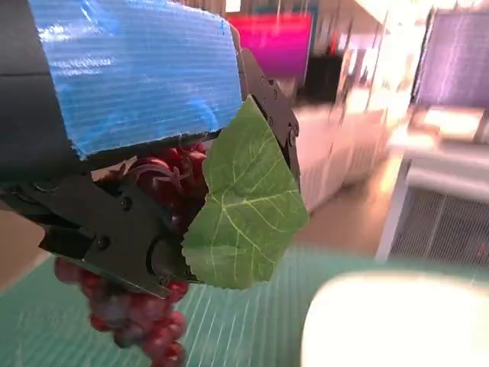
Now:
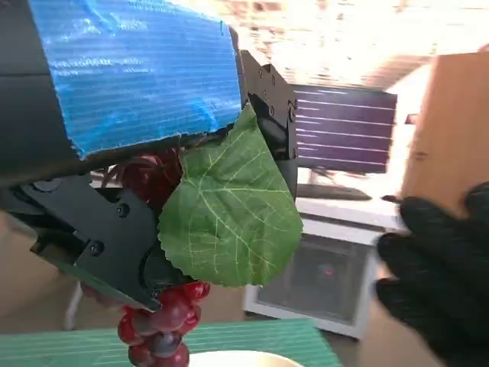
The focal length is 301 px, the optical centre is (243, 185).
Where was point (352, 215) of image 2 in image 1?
out of view
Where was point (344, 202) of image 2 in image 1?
out of view
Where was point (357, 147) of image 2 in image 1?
out of view
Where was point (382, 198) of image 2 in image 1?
out of view
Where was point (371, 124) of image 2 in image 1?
out of view
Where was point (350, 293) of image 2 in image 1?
out of view
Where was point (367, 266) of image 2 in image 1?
out of view
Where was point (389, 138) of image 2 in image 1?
out of view
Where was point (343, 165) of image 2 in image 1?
out of view
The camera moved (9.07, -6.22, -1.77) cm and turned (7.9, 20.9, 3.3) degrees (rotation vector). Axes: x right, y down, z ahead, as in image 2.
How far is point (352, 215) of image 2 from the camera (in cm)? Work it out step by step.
Match in image 1: out of view, so can't triangulate
Estimated depth ≈ 126.0 cm
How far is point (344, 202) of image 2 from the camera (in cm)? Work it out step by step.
Match in image 1: out of view, so can't triangulate
Estimated depth ≈ 133.6 cm
